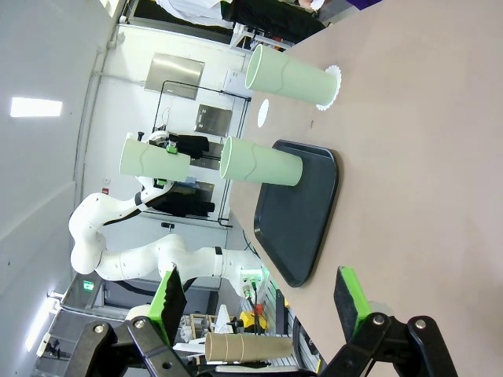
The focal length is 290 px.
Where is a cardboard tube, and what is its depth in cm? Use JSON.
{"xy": [224, 347], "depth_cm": 69.4}
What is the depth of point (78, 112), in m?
3.201
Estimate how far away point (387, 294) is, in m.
0.309
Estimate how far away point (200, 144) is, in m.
3.943
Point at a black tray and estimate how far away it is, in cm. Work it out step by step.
Location: (292, 215)
Edges: (277, 267), (311, 145)
Apparent span = √((311 − 277)² + (267 − 145)²) = 127 px
True span ≈ 26.6 cm
Depth = focal length × true span ÷ apparent span = 290 × 26.6 ÷ 127 = 60.7 cm
